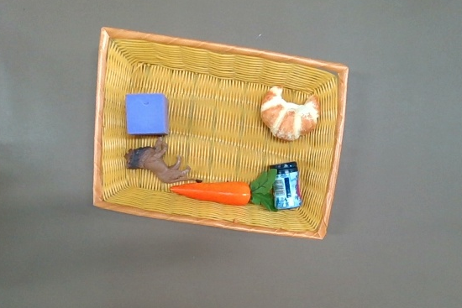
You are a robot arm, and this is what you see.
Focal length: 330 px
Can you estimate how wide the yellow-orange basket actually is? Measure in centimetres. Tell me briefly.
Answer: It's about 39.7 centimetres across.
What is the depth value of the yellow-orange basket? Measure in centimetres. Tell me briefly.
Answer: It's 50.5 centimetres away.
